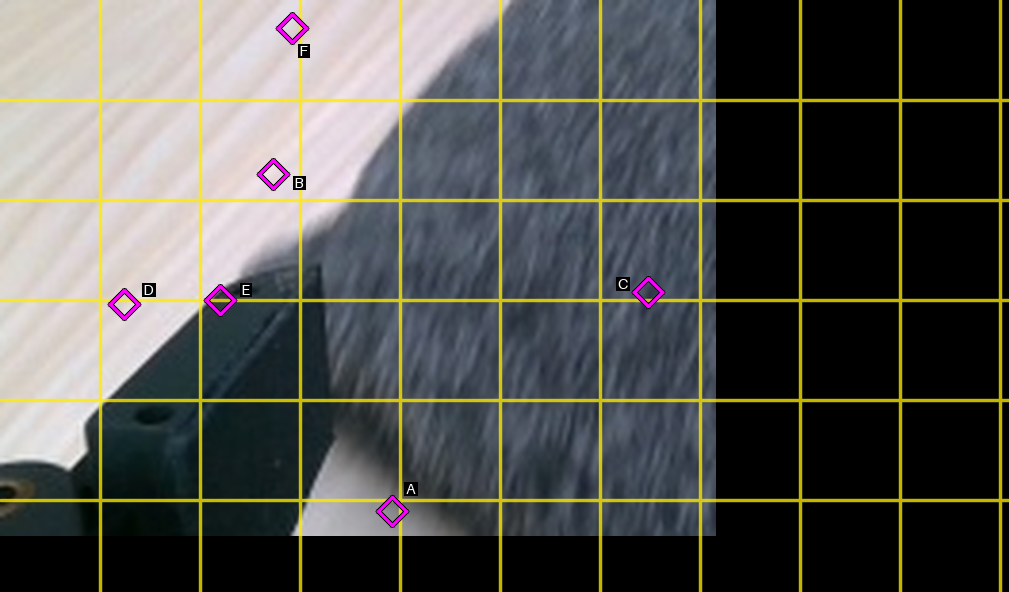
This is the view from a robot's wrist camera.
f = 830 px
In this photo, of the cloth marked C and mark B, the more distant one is mark B.
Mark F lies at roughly 24.2 cm from the camera.
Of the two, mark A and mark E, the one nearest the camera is mark E.
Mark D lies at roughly 20.4 cm from the camera.
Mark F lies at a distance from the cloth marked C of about 13.8 cm.
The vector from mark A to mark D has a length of 8.2 cm.
